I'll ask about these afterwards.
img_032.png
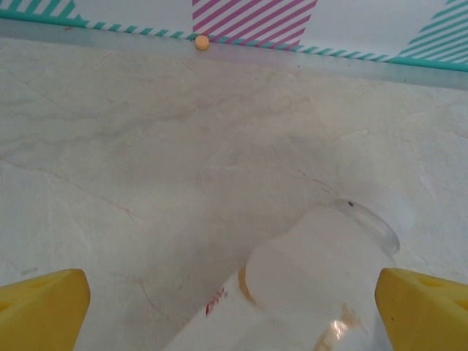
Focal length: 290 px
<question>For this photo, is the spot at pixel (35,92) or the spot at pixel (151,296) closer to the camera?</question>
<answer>spot at pixel (151,296)</answer>
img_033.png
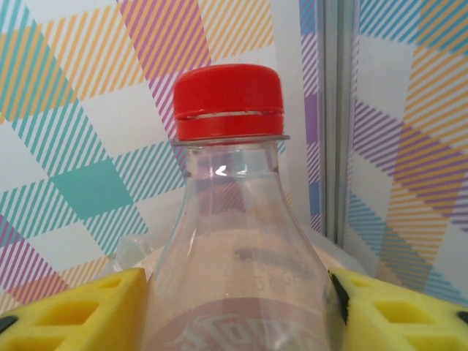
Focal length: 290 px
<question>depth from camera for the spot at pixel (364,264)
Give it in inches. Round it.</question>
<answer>22</answer>
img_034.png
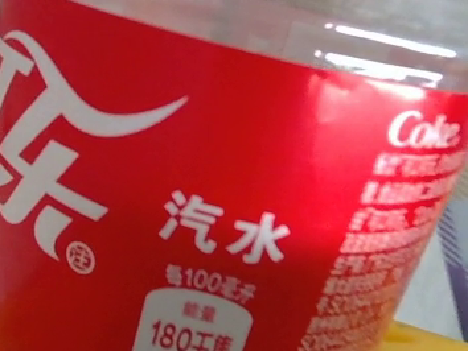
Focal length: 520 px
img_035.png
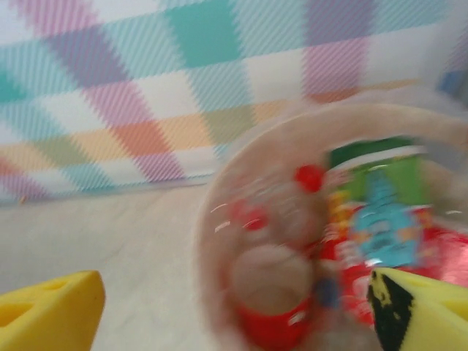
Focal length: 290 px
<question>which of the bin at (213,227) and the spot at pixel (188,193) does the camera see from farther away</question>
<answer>spot at pixel (188,193)</answer>
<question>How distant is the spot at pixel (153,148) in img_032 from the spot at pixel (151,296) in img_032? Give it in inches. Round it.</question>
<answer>4</answer>
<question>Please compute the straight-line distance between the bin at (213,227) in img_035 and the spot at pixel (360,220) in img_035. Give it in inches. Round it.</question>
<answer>5</answer>
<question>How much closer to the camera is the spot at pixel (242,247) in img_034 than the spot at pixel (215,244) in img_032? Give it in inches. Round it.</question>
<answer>5</answer>
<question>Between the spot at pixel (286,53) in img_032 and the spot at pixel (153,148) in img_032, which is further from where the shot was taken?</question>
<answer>spot at pixel (286,53) in img_032</answer>
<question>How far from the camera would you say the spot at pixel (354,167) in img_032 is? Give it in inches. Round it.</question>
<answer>8</answer>
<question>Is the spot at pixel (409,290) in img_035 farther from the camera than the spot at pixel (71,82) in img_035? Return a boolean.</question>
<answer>False</answer>
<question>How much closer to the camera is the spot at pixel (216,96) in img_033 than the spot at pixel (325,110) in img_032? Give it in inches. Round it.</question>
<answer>6</answer>
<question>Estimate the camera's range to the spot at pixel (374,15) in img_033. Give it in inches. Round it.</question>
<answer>13</answer>
